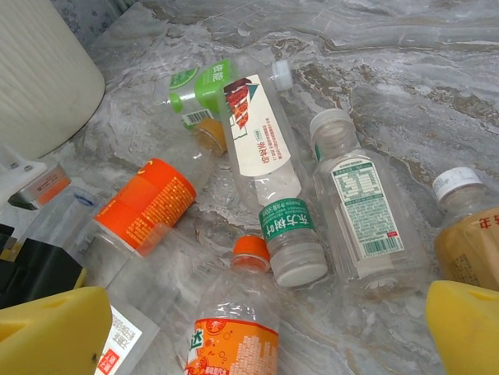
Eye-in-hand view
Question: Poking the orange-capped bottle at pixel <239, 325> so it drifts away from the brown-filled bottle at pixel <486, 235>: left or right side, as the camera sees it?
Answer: right

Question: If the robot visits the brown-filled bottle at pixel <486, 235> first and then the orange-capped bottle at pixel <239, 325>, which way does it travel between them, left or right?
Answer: left

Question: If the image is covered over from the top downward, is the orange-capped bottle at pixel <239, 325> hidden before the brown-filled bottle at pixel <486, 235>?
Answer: no

